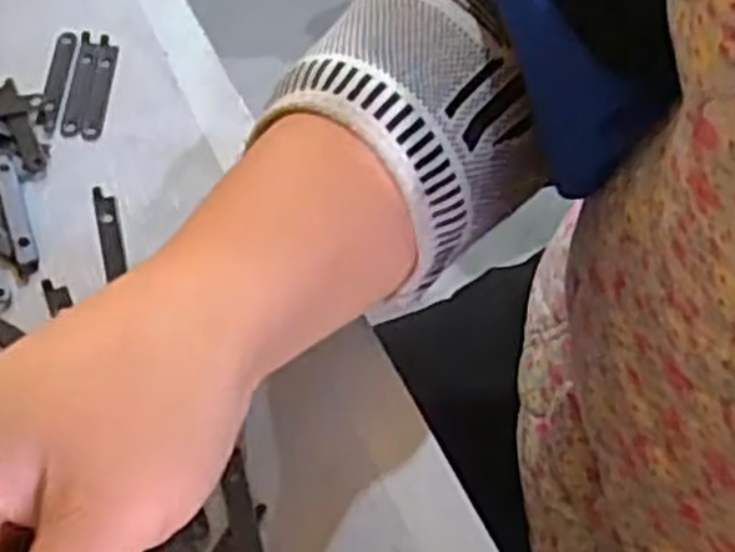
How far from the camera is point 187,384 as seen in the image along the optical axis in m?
0.232

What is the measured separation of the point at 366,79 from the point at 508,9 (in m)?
0.060

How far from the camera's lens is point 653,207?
0.285 meters

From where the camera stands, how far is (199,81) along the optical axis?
407 millimetres

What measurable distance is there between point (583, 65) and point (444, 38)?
0.047 metres

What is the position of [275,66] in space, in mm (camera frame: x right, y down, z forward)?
(-139, -316, 1411)

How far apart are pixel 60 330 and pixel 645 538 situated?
206mm

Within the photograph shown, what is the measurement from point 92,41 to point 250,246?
0.702 ft

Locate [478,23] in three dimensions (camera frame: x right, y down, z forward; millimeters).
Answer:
(38, -87, 320)

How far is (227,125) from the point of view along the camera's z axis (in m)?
0.395

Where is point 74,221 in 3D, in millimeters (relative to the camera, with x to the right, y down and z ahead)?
(-116, -22, 373)

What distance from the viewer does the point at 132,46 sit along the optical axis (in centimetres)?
41.8

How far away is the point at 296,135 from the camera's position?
0.290 metres

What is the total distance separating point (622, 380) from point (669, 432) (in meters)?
0.023

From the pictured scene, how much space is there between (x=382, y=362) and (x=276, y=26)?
1.215 metres

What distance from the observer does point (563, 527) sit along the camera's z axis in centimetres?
42.4

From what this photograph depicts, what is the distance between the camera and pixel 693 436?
0.940 ft

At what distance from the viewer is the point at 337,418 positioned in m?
0.334
